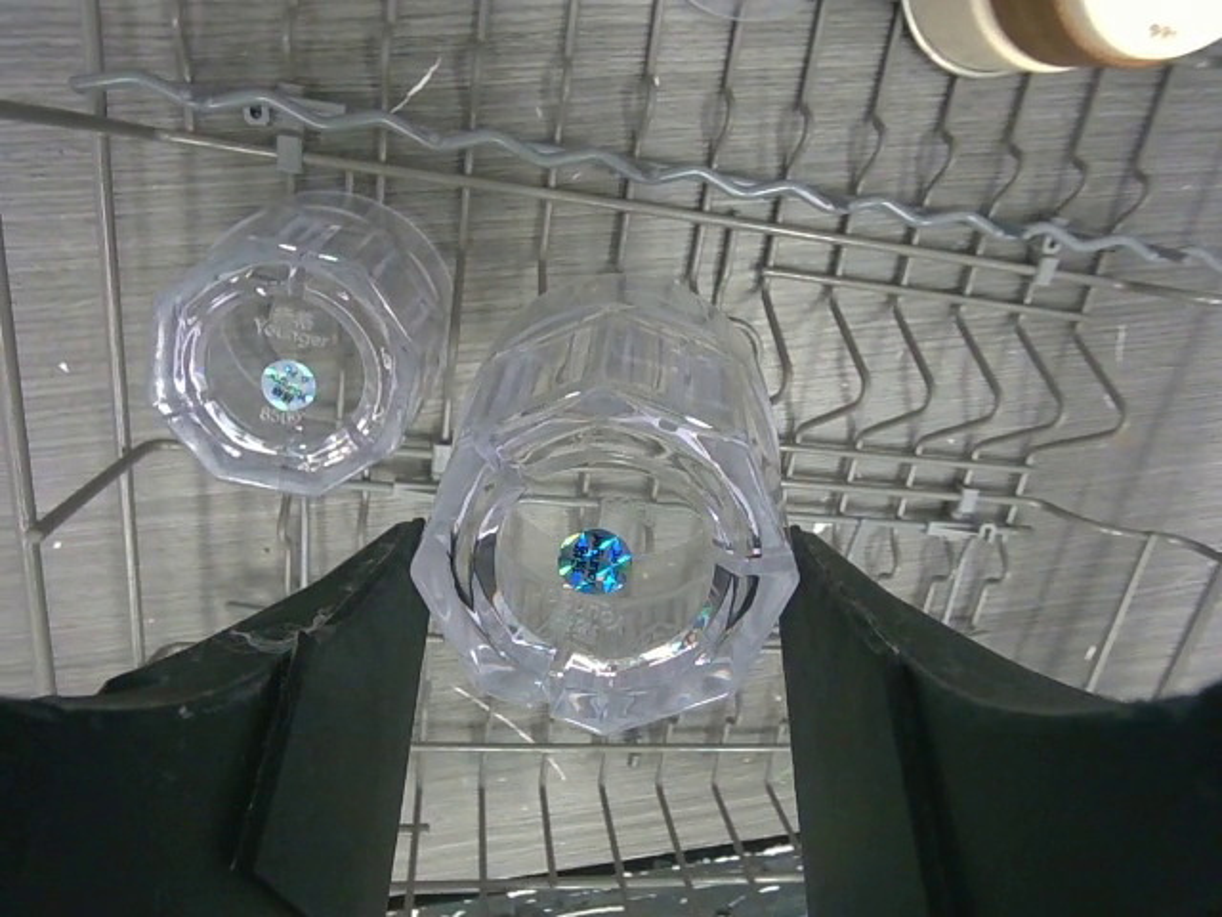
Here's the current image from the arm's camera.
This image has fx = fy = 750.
Operator: Would a ruler show the cup located at (298, 348) as wider than 14 centimeters? (Y/N)
Robot: N
